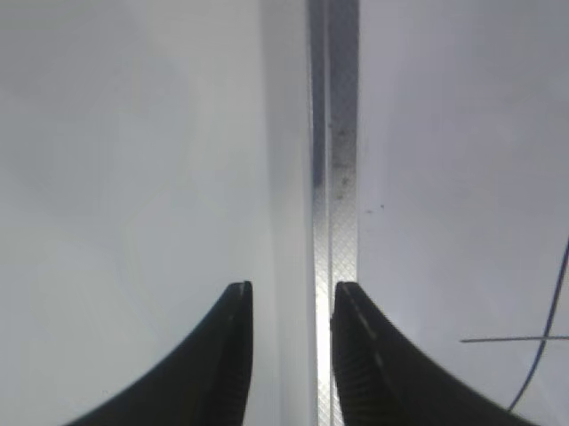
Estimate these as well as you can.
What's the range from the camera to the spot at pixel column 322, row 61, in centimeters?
15.4 centimeters or so.
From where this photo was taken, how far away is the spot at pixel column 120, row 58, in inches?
Roughly 6.2 inches from the viewpoint.
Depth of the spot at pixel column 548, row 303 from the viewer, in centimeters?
Somewhere near 17.7 centimeters.
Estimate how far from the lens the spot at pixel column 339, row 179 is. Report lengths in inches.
Approximately 6.6 inches.
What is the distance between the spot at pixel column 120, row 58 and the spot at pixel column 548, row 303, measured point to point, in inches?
About 7.5 inches.
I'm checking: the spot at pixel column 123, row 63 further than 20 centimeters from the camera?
No
